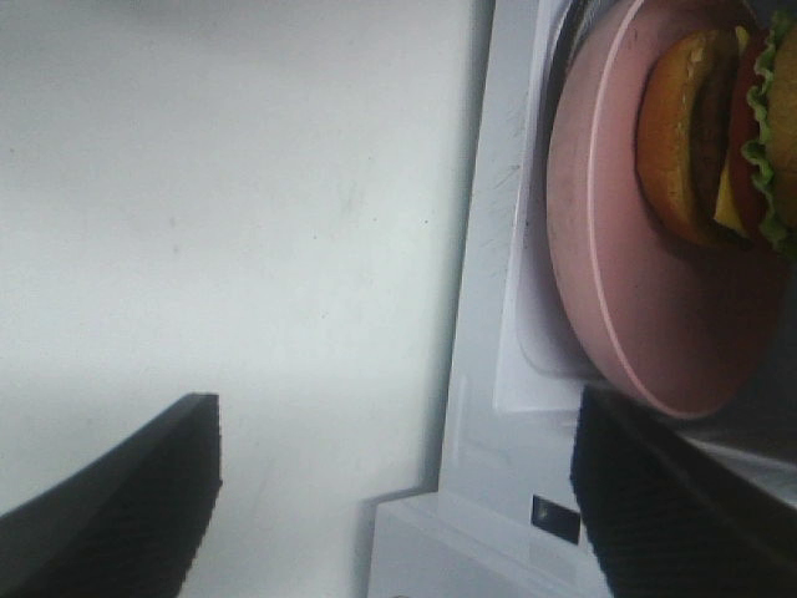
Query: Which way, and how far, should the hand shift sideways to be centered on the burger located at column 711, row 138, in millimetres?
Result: Close to 142 millimetres to the right.
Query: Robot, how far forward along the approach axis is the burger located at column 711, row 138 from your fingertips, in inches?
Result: Roughly 7.0 inches ahead of the tips.
